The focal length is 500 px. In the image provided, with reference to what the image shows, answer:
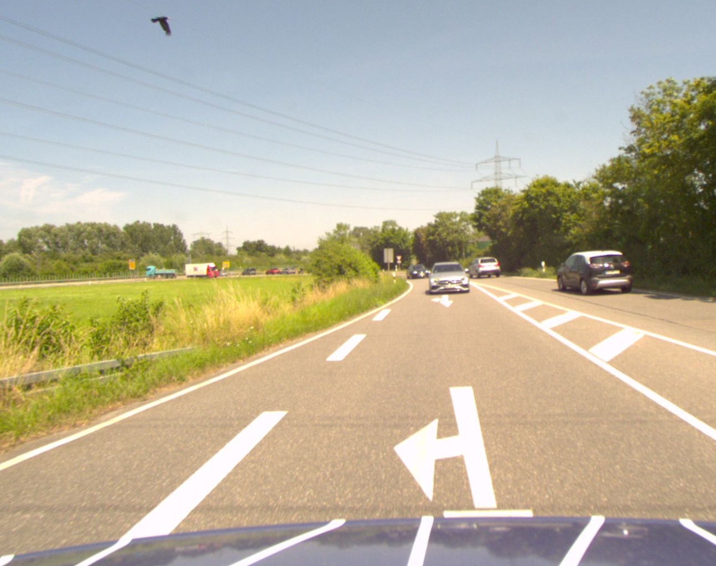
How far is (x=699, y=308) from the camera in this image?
1276 cm

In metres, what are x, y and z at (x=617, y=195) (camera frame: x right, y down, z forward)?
(12.70, -4.23, 22.77)

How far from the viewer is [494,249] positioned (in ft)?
170

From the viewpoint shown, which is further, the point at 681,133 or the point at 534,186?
the point at 534,186

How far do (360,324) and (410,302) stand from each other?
619 cm

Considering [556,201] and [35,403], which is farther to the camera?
[556,201]

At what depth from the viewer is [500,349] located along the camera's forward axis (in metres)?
9.12

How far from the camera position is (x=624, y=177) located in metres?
21.3

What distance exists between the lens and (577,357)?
25.9ft

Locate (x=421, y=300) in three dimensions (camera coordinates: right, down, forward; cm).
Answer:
(289, 75, 2125)

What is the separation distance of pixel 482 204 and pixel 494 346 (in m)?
42.0

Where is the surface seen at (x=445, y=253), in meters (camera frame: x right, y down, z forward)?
(12.62, -4.07, 69.00)

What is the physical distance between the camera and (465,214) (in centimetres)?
6490

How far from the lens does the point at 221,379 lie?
800 cm

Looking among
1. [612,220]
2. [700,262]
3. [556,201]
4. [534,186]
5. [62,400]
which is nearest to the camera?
[62,400]

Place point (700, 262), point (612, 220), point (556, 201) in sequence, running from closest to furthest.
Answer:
point (700, 262) → point (612, 220) → point (556, 201)

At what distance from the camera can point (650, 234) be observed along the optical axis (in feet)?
69.7

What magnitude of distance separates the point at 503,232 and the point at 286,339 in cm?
4163

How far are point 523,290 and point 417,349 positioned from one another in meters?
14.6

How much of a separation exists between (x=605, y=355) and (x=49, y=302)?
172ft

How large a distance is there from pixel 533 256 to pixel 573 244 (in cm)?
796

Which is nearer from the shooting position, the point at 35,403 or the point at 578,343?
the point at 35,403

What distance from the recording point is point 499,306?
16879 millimetres
